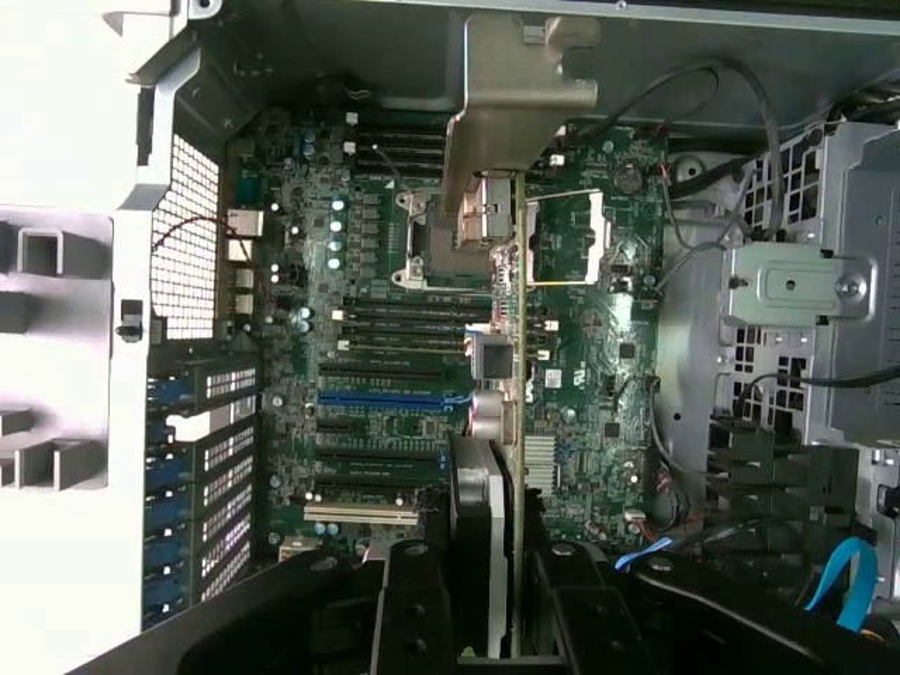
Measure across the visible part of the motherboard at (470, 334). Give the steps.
Actual size: about 29.4 cm
Edge pixels: (246, 331), (654, 337)
Size in the image = sqrt((654 - 246)^2 + (337 - 331)^2) = 408 px
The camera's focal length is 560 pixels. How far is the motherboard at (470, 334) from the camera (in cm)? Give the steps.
Depth = focal length * actual size / size in the image = 560 * 29.4 / 408 = 40.4 cm
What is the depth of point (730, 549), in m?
0.335
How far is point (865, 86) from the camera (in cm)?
32.3
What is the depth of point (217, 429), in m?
0.322
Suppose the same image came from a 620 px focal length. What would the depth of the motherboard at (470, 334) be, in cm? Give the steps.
Depth = focal length * actual size / size in the image = 620 * 29.4 / 408 = 44.7 cm
